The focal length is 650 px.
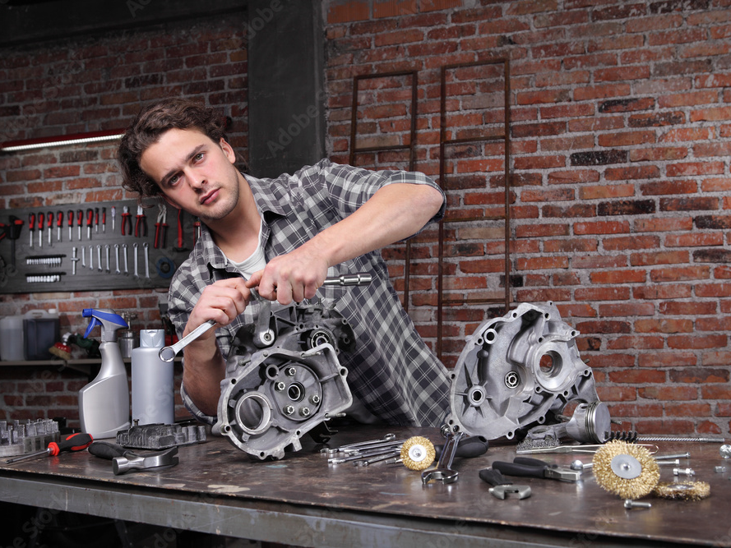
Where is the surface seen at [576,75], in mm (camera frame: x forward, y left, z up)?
(3728, -1215, 1144)

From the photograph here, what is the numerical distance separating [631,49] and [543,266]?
1.31m

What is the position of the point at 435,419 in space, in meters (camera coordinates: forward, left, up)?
(2.13, -0.23, -0.48)

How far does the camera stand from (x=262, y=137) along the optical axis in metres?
4.01

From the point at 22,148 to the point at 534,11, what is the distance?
3608mm

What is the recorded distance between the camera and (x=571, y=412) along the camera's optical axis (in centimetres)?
361

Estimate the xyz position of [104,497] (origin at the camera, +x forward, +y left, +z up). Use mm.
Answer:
(1267, 511, -439)

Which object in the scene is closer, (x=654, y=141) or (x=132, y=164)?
(x=132, y=164)

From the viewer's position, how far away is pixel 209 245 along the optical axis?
2029mm

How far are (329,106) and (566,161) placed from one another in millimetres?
1505

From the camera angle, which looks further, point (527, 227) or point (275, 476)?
point (527, 227)

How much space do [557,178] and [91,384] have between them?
9.12 feet

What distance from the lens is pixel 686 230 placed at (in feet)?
11.7

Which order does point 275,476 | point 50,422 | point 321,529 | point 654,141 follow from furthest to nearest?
point 654,141 → point 50,422 → point 275,476 → point 321,529

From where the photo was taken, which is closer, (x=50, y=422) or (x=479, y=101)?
(x=50, y=422)

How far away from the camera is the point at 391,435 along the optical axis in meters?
1.58

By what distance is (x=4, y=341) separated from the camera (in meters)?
4.38

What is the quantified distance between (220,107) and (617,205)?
2571 millimetres

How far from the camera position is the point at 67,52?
4.64 meters

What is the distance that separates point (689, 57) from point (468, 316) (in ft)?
6.20

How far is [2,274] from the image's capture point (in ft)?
15.3

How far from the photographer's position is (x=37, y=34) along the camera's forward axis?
4.53 metres

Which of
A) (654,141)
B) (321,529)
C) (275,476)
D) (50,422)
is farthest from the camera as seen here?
(654,141)
